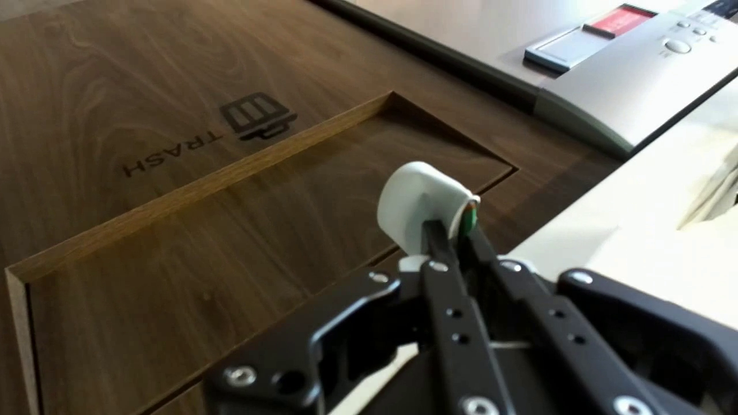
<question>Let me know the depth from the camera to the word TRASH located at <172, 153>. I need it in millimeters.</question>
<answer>364 millimeters</answer>
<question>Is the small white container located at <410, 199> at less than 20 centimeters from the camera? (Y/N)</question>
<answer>Y</answer>
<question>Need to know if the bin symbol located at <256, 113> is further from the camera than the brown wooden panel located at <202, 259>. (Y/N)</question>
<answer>Y</answer>
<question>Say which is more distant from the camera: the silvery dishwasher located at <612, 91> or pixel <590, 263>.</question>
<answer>The silvery dishwasher located at <612, 91></answer>
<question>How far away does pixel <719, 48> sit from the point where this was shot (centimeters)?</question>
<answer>39.4 centimeters</answer>
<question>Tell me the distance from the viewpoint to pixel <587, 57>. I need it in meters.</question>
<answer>0.394 meters</answer>
